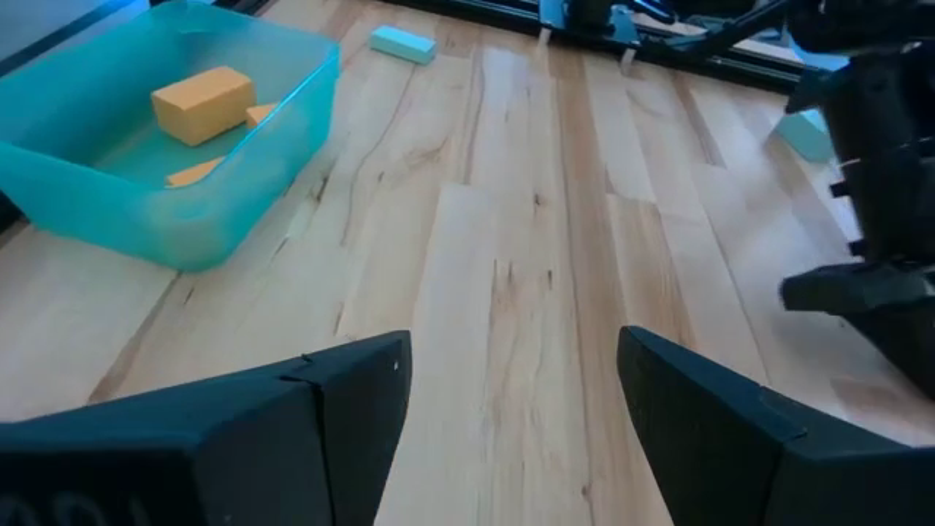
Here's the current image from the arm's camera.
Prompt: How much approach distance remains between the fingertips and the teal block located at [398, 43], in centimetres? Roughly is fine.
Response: 42

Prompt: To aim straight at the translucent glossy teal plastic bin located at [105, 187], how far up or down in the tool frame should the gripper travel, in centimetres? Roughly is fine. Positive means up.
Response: 2

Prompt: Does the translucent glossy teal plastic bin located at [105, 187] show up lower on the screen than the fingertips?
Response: no

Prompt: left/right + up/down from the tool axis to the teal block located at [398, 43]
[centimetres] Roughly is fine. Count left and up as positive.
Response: 9, 11

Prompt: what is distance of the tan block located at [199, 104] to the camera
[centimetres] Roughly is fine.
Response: 31

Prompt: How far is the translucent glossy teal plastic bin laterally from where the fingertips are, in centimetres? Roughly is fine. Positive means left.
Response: 17

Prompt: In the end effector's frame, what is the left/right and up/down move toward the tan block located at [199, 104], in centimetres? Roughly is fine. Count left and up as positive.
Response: 19, 5

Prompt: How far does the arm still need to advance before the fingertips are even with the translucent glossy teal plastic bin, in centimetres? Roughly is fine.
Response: 11

